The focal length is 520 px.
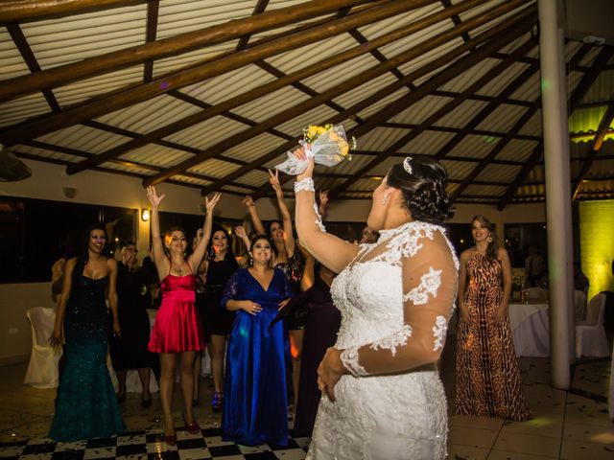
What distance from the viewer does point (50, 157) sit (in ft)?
27.2

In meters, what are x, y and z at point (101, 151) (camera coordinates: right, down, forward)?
(-3.47, -1.32, 8.76)

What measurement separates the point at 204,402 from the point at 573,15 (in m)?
5.66

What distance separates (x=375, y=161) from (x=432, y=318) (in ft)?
36.4

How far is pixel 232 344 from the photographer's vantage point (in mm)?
3855

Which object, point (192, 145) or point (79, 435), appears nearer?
point (79, 435)

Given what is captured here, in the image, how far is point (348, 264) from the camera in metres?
1.67

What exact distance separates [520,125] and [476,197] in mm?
3828

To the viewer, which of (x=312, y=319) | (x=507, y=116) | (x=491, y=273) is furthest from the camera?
(x=507, y=116)

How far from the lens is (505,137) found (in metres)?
12.2

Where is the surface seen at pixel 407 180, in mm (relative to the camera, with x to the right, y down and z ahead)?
(290, -143, 1501)

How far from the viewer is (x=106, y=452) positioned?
3619 millimetres

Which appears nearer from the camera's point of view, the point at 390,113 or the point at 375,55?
the point at 375,55

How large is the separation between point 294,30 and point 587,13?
3.32 meters

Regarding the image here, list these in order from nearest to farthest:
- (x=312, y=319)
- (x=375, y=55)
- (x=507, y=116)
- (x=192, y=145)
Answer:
1. (x=312, y=319)
2. (x=375, y=55)
3. (x=192, y=145)
4. (x=507, y=116)

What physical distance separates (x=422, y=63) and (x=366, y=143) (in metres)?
3.10

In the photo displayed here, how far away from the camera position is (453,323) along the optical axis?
9539 mm

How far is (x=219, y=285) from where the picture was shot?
497 centimetres

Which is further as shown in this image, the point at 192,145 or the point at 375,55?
the point at 192,145

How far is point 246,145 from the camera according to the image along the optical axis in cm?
1040

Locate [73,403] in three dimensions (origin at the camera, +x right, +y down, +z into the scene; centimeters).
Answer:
(-175, 131, 389)

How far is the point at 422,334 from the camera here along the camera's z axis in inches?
49.0

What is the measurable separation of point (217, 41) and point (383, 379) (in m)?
4.45
